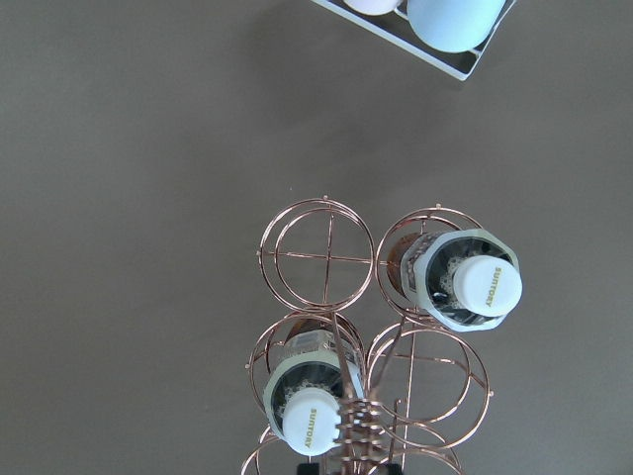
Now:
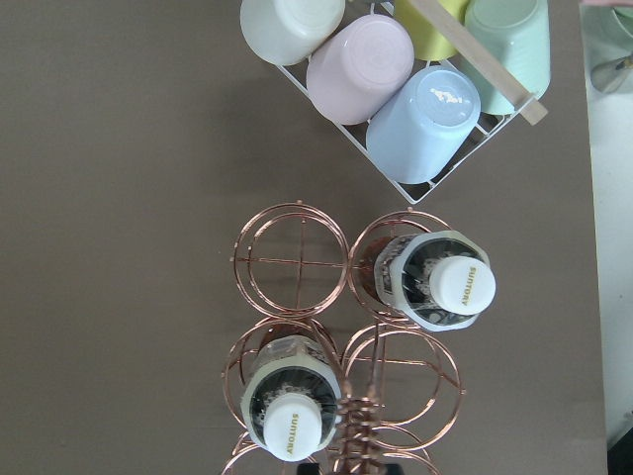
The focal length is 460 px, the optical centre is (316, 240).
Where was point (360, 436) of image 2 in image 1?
moved
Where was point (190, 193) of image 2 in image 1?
[252, 96]
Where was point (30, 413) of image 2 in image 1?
[178, 345]
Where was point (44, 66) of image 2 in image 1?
[68, 21]
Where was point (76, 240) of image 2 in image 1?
[162, 178]
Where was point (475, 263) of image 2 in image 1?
moved
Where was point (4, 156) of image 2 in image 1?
[65, 122]
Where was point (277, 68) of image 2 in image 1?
out of view
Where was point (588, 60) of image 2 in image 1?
out of view
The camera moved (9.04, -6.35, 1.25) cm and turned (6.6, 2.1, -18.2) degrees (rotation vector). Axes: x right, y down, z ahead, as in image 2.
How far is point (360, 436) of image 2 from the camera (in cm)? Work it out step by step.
Match in image 1: it moved, so can't triangulate
Depth by eye ~ 32.4 cm
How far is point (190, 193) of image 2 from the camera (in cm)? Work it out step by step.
Match in image 1: (252, 96)
Lens distortion: small
With the camera's turn undone = (252, 96) rotated by (-6.6, -2.1, 18.2) degrees = (276, 136)
Parallax in x = 276 - 190 = 86 px
Pixels from centre = 276 - 316 = -40 px
Depth = (focal length * move right - pixels from centre * move ahead) / parallax = (460 * 9.04 - (-40) * 1.25) / 86 = (4158.4 - (-50)) / 86 = 4208.4 / 86 = 48.9 cm
